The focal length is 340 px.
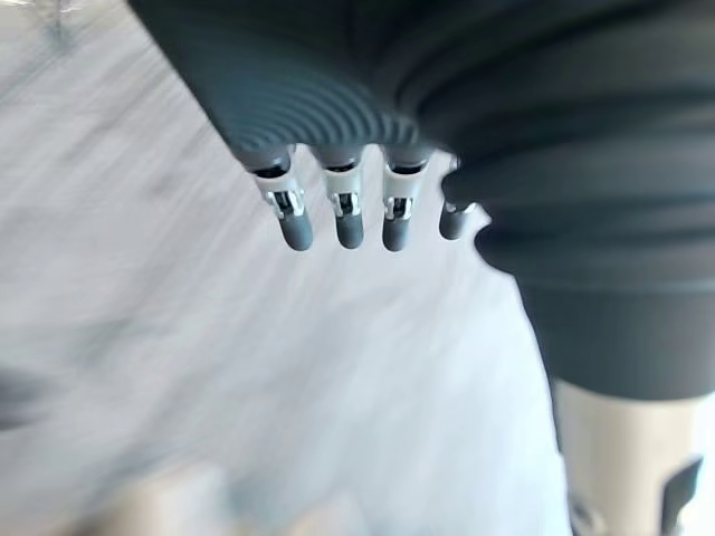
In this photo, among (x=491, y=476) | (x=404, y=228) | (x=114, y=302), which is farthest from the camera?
(x=491, y=476)

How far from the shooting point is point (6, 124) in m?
0.481

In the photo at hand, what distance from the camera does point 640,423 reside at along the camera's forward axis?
63 millimetres

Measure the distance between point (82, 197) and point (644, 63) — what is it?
0.663m

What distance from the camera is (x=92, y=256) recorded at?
19.40 inches

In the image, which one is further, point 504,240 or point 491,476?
point 491,476

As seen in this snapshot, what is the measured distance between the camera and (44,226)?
0.472 meters

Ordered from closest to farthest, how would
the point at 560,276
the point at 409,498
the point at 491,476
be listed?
the point at 560,276 → the point at 409,498 → the point at 491,476

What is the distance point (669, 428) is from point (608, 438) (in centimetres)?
1.0

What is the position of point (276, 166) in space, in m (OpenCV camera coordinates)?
(-0.031, -0.038, 0.114)

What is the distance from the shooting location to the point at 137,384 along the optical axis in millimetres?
478

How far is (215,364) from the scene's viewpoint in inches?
21.19

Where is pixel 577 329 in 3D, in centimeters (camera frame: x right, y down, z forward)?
(4.0, 1.0, 6.4)

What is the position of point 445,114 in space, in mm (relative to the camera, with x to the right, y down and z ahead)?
(14, -30, 61)

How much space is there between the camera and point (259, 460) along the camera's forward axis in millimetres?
532

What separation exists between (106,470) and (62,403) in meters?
0.103

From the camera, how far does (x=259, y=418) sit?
55.0cm

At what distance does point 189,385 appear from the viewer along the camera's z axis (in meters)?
0.511

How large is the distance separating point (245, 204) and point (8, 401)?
1.403 ft

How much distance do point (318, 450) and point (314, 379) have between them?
119mm

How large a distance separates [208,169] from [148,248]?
18.8cm

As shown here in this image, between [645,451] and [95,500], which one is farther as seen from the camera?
[95,500]
